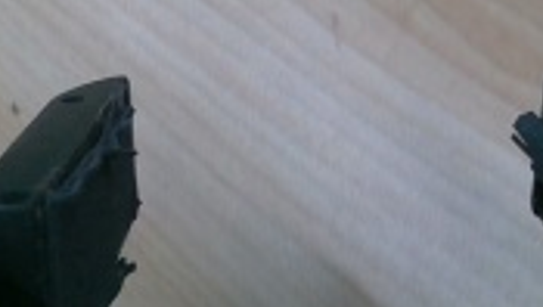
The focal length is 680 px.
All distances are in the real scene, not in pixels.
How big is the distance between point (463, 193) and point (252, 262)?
1.90 inches

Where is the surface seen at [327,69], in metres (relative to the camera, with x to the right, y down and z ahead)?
(0.013, -0.019, 0.153)

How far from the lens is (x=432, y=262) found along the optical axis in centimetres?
14.0

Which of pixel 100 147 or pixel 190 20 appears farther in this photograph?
pixel 190 20

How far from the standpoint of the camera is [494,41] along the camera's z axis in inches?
6.45

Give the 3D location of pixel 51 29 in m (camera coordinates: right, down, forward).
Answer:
(-0.048, -0.027, 0.145)

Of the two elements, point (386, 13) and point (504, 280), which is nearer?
point (504, 280)

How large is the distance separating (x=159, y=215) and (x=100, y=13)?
1.90 inches

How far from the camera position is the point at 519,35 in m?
0.166

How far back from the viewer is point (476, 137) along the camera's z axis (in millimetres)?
153

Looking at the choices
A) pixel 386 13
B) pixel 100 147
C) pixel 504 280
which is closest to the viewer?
pixel 100 147

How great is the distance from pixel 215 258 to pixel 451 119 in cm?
6.2

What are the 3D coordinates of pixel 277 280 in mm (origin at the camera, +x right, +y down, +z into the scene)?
(1, 24, 134)

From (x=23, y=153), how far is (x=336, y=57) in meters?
0.092

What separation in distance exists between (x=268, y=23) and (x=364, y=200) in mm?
46

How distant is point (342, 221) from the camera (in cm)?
14.0

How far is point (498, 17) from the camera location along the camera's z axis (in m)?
0.167

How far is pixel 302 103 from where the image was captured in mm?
149

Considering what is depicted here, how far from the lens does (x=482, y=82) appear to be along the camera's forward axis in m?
0.159

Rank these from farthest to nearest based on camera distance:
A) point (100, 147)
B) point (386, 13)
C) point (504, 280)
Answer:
point (386, 13), point (504, 280), point (100, 147)

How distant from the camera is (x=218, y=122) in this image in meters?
0.144

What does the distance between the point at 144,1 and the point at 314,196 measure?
0.193 ft

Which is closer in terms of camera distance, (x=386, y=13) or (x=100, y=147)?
(x=100, y=147)
